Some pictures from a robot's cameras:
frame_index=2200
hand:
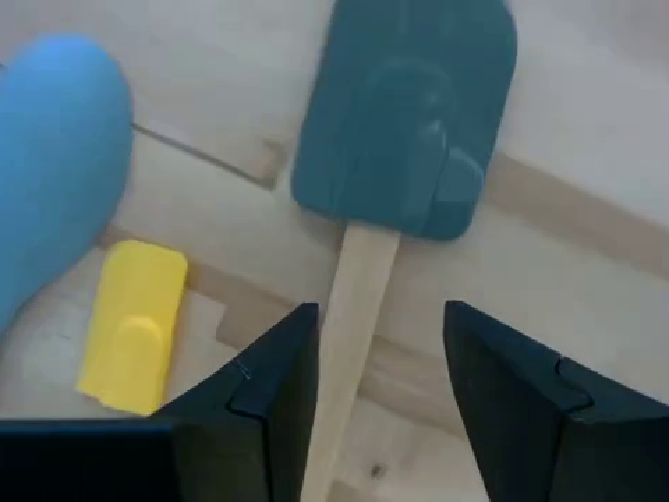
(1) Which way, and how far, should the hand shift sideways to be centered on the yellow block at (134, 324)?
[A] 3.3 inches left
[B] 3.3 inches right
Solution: A
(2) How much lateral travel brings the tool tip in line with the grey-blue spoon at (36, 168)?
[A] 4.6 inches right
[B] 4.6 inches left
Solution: B
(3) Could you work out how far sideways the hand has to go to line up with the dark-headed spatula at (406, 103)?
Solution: 0.3 inches right
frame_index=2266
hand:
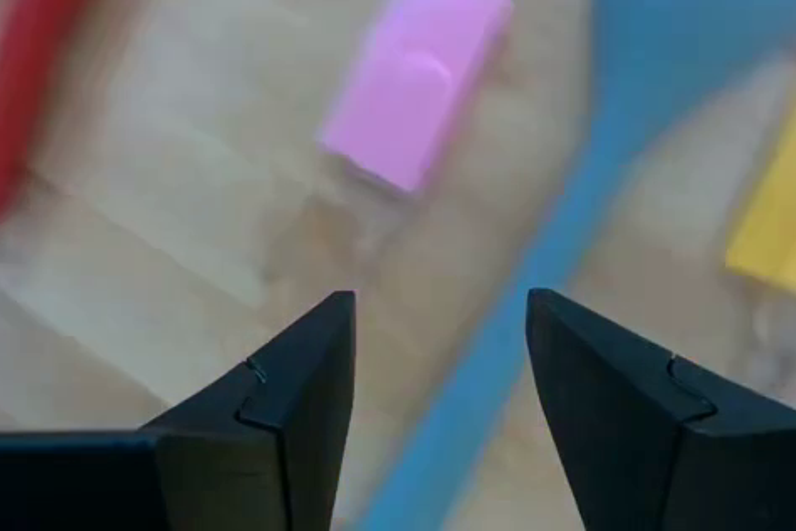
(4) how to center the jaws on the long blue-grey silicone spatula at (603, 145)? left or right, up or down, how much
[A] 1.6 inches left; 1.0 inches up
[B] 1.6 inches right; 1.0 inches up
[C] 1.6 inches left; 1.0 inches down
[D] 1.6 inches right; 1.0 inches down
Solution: B
